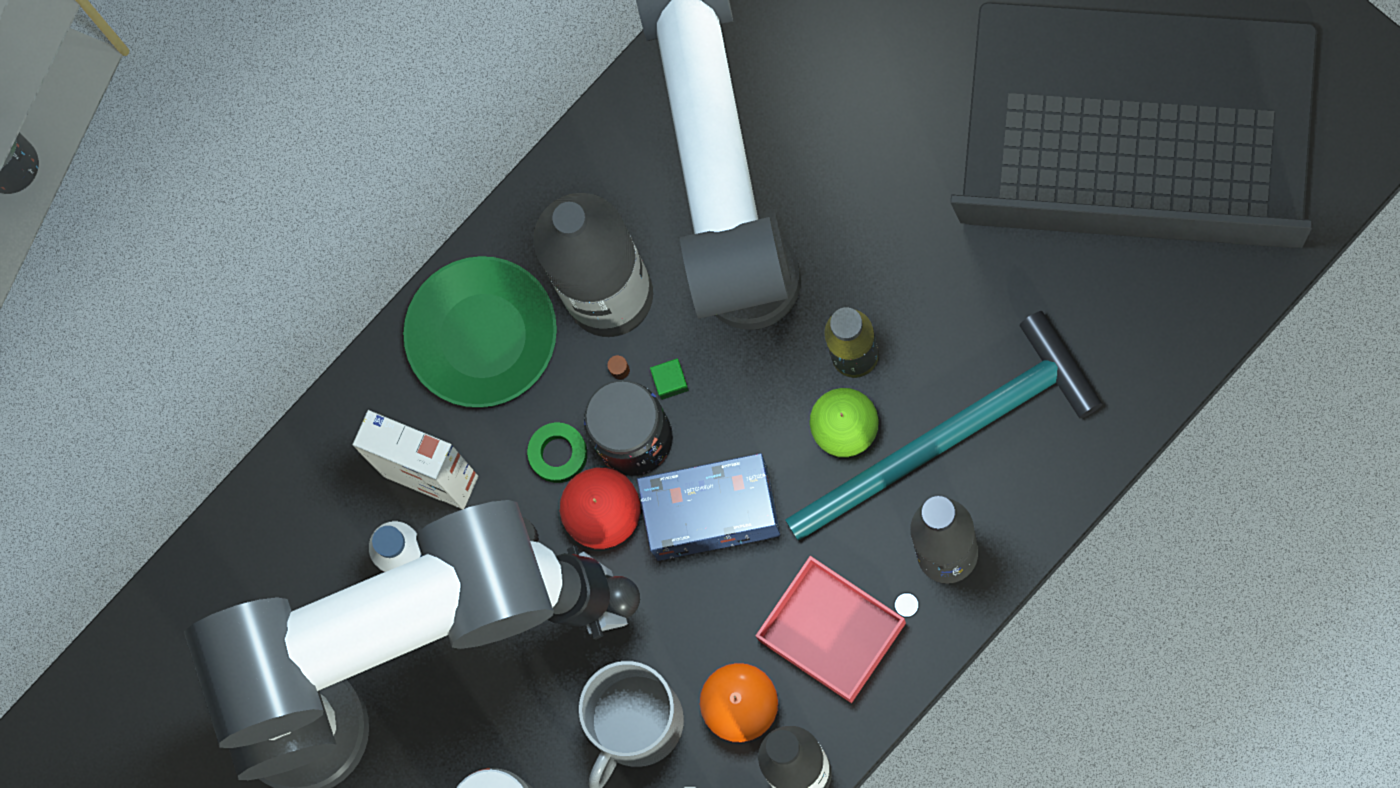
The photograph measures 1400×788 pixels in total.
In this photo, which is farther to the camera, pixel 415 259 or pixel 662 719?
pixel 415 259

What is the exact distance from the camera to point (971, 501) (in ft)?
12.39

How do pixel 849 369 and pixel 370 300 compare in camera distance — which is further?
pixel 370 300

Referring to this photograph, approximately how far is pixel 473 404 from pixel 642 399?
0.663 feet

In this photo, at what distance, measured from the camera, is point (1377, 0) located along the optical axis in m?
4.64

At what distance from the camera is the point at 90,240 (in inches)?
186.76

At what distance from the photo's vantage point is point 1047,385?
3.77m

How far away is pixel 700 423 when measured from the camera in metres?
3.82

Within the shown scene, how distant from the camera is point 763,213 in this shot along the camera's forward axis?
12.226ft

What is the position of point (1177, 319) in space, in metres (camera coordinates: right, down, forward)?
(0.470, -0.073, 3.793)

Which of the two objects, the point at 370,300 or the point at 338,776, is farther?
the point at 370,300

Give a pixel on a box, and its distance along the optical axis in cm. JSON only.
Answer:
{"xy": [415, 459], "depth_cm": 366.6}

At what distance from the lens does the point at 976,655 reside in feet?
12.32

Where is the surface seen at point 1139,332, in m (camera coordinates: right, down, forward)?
(0.433, -0.061, 3.794)

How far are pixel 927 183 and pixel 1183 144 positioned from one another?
25.6 cm

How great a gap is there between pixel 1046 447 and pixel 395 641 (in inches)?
28.14

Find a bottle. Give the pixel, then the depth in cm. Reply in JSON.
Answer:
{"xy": [593, 264], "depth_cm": 360.3}

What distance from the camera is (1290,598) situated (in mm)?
4509

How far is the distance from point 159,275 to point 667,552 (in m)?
1.19
